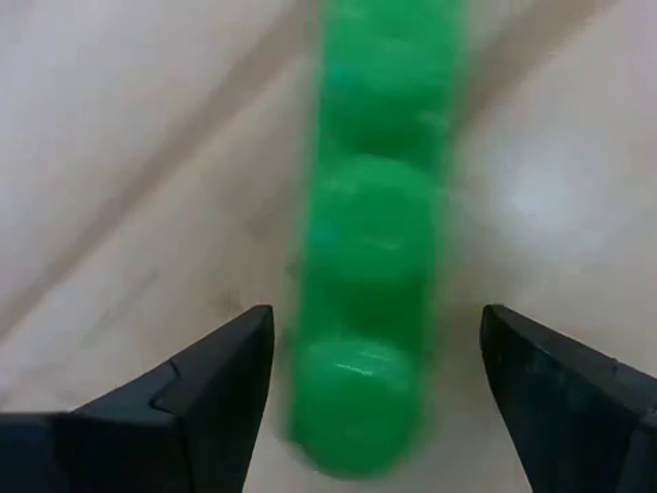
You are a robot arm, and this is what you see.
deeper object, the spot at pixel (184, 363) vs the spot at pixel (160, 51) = spot at pixel (160, 51)
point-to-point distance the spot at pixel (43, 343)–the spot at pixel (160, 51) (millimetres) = 79
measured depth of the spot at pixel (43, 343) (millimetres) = 115
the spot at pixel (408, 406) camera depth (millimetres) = 86
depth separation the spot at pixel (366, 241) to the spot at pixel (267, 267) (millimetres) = 23
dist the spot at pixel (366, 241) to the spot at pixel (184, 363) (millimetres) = 39
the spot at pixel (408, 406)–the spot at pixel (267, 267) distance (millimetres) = 47
